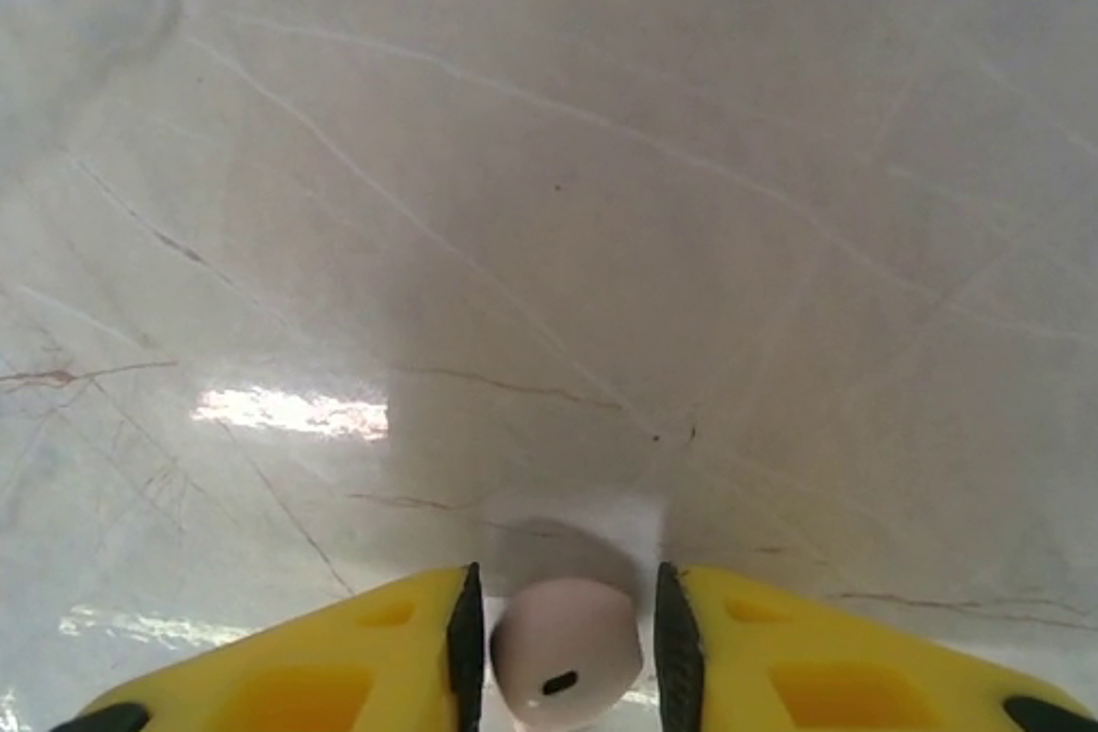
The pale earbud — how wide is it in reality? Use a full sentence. A gripper closing on the pale earbud needs an opening of about 0.016 metres.
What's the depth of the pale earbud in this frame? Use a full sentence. The pale earbud lies at roughly 0.090 metres from the camera.
